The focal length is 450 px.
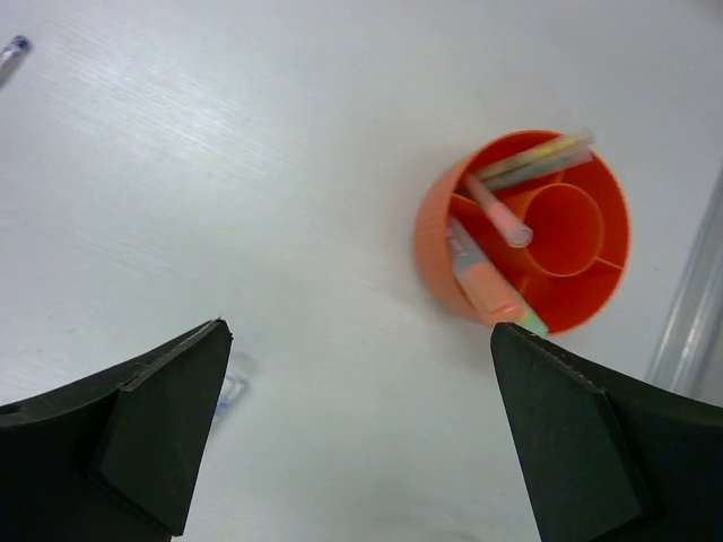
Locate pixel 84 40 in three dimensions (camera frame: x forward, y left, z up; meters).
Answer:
(0.342, 0.213, 0.178)

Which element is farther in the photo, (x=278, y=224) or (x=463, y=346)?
(x=463, y=346)

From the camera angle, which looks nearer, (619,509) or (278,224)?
(619,509)

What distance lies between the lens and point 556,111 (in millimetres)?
416

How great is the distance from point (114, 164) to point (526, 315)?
32.4cm

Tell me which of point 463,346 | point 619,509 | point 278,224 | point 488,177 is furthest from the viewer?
point 463,346

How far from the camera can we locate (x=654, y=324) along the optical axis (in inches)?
17.04

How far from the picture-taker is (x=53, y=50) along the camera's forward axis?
1.110ft

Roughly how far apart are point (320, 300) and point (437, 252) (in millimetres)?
113

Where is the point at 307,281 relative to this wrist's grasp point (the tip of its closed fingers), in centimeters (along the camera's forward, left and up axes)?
(22.2, 4.1, 1.0)

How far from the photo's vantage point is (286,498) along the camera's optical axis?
36.5 cm

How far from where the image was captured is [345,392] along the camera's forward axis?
0.375 m

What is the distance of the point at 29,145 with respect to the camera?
335 mm

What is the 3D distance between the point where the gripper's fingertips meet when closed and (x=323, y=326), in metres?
0.227

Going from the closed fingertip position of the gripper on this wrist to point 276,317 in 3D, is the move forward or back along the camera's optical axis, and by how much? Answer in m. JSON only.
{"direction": "forward", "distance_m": 0.217}

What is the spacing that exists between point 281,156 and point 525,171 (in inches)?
7.55

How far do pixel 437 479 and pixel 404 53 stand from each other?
0.376 metres

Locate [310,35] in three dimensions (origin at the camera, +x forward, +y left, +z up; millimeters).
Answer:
(374, 40, 198)

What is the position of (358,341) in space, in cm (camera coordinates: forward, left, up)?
(37.8, -0.1, -6.1)

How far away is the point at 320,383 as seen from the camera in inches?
14.64

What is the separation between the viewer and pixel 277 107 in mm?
369

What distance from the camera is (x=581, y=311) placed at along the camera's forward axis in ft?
1.057

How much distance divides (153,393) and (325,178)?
29.7cm

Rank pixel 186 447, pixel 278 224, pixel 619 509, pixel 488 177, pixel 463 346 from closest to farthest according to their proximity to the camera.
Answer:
pixel 619 509 < pixel 186 447 < pixel 488 177 < pixel 278 224 < pixel 463 346

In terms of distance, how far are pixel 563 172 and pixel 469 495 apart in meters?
0.286

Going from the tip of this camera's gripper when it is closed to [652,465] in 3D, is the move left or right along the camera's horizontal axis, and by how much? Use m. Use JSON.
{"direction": "right", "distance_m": 0.045}

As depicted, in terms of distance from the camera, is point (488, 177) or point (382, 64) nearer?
point (488, 177)
